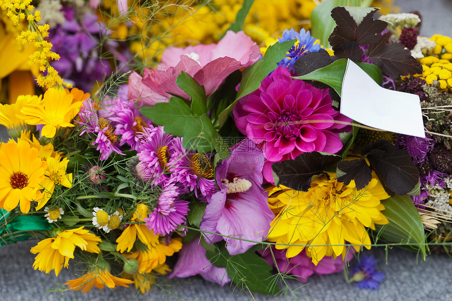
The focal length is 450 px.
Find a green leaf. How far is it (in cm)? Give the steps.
Location: (338, 73)
Edge pixels: (293, 77), (380, 71)
Size in pixels = √((380 − 293)² + (77 − 71)²) = 87 px
Real size ≈ 6.1 cm
Distance = focal length × real size / size in pixels = 450 × 6.1 / 87 = 31.6 cm
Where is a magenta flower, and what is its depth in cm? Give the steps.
Location: (196, 66)
Edge pixels: (129, 93), (257, 45)
Size in pixels = √((257 − 129)² + (93 − 45)²) = 137 px
Real size ≈ 10.6 cm
Distance = focal length × real size / size in pixels = 450 × 10.6 / 137 = 34.8 cm
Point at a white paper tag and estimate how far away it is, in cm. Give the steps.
Location: (379, 104)
Edge pixels: (342, 83), (424, 132)
Size in pixels = √((424 − 342)² + (132 − 83)²) = 96 px
Real size ≈ 6.5 cm
Distance = focal length × real size / size in pixels = 450 × 6.5 / 96 = 30.5 cm
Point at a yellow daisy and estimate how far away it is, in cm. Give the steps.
Location: (325, 217)
Edge pixels: (269, 229), (388, 197)
Size in pixels = √((388 − 269)² + (229 − 197)²) = 123 px
Real size ≈ 9.2 cm
Distance = focal length × real size / size in pixels = 450 × 9.2 / 123 = 33.7 cm
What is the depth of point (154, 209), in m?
0.320
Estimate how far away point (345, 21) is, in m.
0.321
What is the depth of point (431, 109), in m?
0.330
